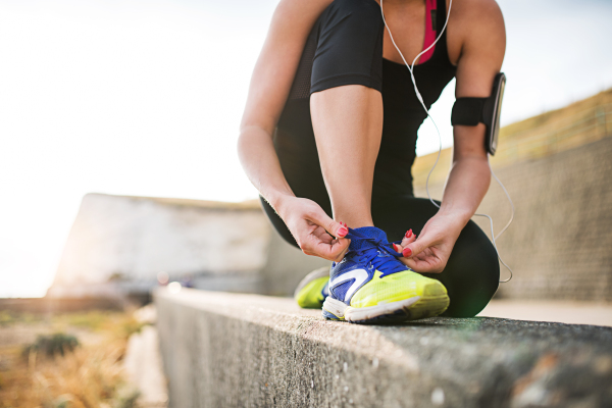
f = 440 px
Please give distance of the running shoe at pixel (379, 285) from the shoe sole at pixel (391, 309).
Approximately 4.9 centimetres.

